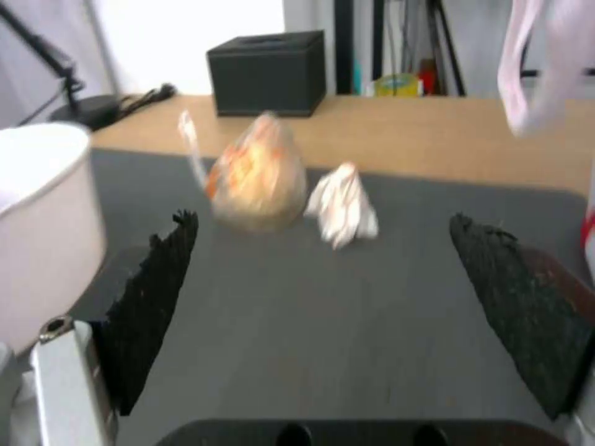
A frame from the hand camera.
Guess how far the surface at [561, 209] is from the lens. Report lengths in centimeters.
Roughly 29.4 cm.

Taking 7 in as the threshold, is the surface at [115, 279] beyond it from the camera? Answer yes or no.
no

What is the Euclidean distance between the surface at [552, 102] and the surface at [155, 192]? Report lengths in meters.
approx 0.411 m

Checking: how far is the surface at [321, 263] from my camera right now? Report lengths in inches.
Looks like 10.9 in.

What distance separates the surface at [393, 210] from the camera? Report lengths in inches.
Close to 12.6 in.

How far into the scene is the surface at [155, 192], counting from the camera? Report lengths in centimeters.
Somewhere near 40.6 cm.

